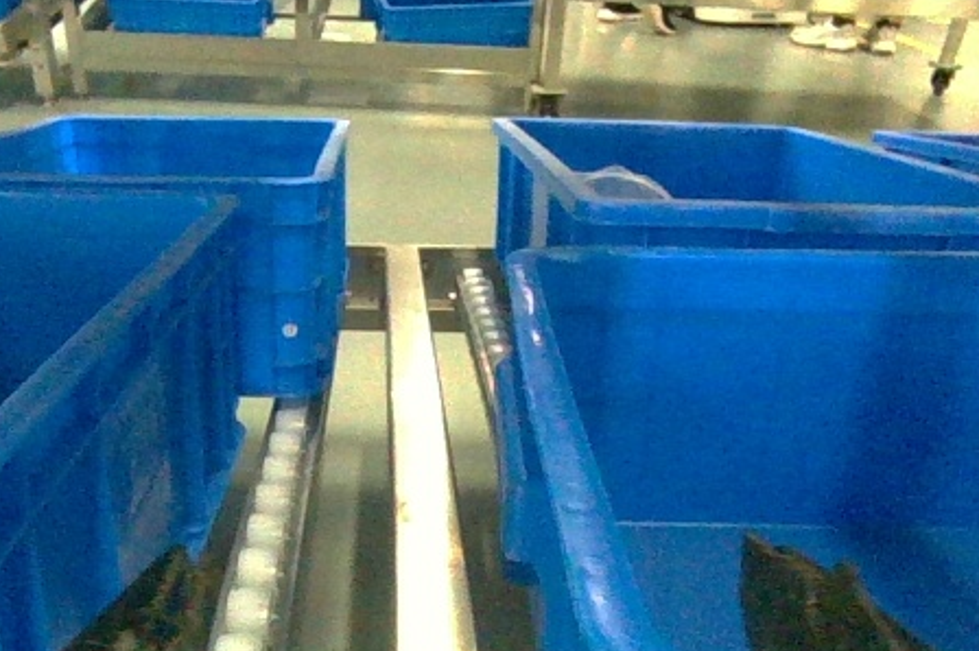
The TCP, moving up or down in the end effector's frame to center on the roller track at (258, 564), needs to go 254 mm down.
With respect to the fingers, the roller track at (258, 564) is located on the left.
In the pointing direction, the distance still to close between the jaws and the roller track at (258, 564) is 284 mm.
